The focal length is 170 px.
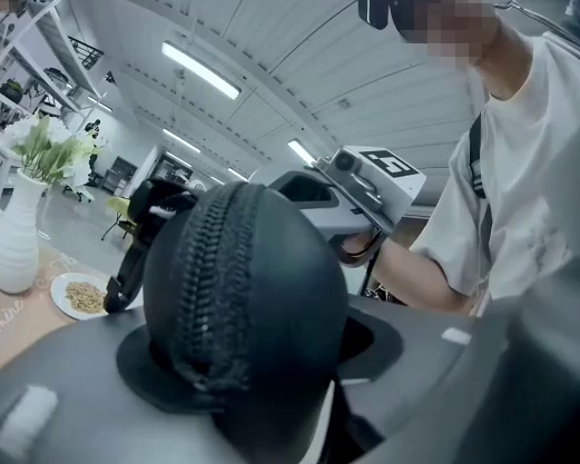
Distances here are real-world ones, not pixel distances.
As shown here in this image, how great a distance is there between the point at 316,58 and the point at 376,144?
1.421 meters

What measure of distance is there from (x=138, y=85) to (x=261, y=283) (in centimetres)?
449.2

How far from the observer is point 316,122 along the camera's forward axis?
214.1cm

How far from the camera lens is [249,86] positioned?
68.34 inches

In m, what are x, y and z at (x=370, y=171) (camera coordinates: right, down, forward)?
(0.078, -0.055, 0.151)

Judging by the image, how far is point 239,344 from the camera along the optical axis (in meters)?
0.067

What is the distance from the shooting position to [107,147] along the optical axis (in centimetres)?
233.1

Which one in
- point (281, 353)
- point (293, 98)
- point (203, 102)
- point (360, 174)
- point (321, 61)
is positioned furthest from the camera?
point (203, 102)

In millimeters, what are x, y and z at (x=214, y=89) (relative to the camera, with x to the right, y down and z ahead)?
(-1147, -2298, 1947)

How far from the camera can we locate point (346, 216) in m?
0.132

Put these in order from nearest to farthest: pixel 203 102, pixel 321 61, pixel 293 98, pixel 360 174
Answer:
1. pixel 360 174
2. pixel 321 61
3. pixel 293 98
4. pixel 203 102

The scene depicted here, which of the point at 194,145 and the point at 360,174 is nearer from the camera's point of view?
the point at 360,174

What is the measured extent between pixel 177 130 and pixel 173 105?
100.8cm

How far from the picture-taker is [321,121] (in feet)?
6.976

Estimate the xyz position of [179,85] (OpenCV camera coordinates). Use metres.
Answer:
(-1.644, -2.286, 1.657)

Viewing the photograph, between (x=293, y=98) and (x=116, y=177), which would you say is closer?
(x=293, y=98)

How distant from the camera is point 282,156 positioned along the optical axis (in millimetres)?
3481

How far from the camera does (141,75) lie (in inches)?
63.13

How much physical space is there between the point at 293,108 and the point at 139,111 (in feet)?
13.435

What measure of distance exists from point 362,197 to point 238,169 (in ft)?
15.216

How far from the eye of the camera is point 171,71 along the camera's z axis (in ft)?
5.215

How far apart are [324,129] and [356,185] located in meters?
2.611

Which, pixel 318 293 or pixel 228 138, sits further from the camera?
pixel 228 138
